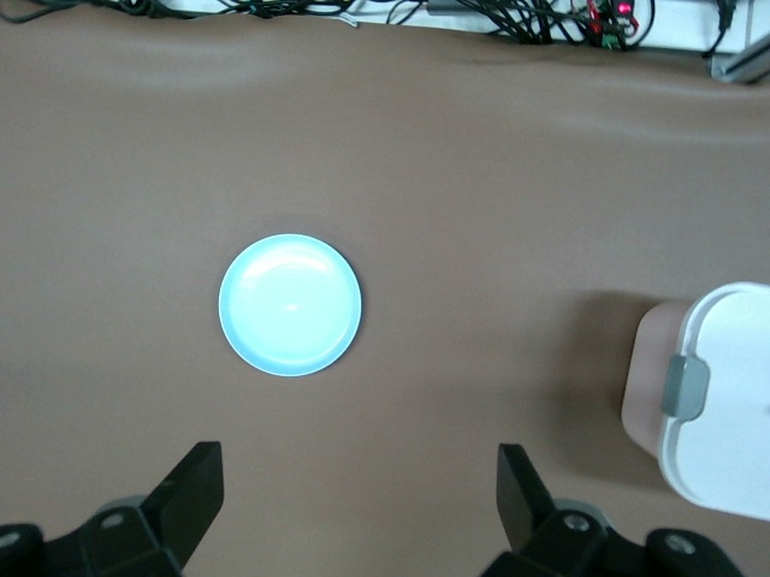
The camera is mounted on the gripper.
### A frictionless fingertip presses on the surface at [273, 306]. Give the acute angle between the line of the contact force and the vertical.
1°.

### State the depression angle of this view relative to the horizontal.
90°.

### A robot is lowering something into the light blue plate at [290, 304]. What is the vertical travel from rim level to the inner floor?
1.2 cm.

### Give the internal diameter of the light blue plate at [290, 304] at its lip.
17.2 cm.

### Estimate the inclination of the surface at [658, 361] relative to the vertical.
11°.

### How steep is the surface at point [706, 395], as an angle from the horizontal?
6°.

